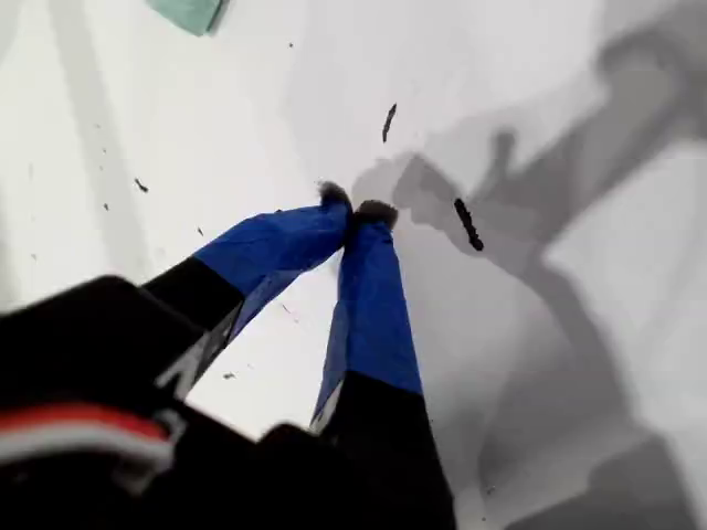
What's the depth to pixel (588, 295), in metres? 0.139
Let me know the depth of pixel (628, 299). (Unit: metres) 0.134
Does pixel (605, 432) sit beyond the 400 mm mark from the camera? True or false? False.
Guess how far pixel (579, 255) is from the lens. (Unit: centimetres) 13.8
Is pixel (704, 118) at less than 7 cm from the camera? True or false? False.
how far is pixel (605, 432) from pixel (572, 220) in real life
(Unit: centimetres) 5.8
